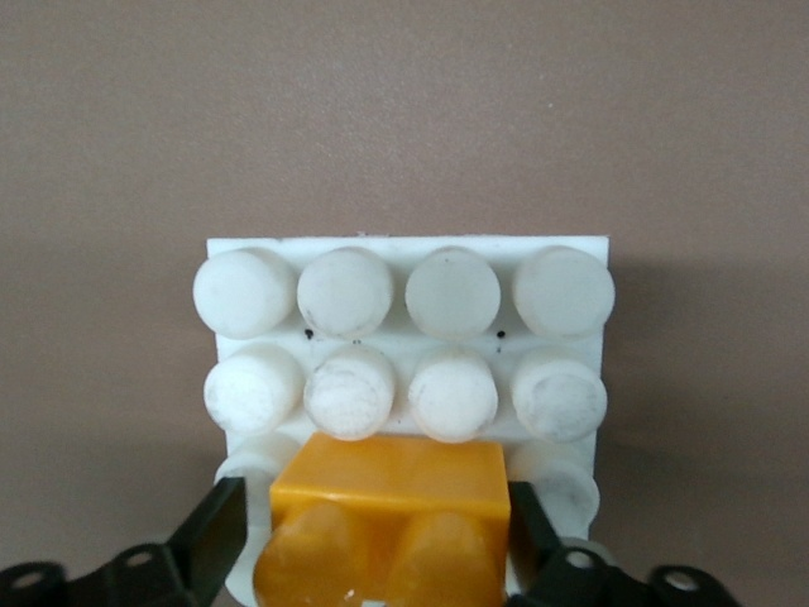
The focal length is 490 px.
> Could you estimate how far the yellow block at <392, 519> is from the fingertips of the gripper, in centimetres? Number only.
4
